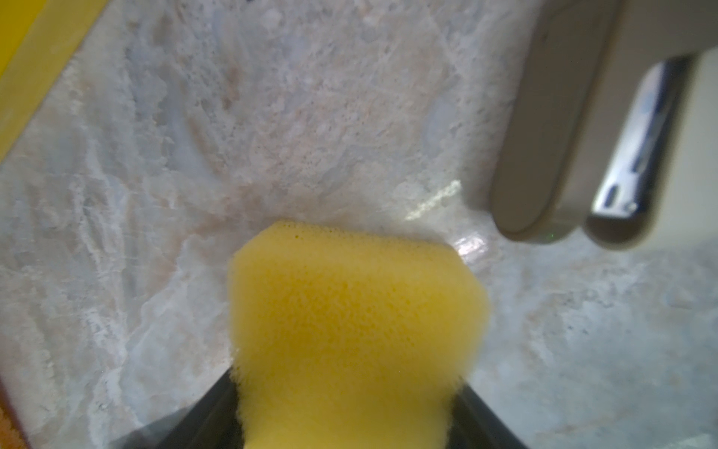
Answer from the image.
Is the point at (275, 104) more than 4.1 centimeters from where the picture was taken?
yes
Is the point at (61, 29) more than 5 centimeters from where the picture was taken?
yes
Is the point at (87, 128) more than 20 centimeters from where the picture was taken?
no
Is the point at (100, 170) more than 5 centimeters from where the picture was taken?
yes
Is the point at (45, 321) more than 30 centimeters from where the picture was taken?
no
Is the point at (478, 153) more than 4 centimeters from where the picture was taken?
yes
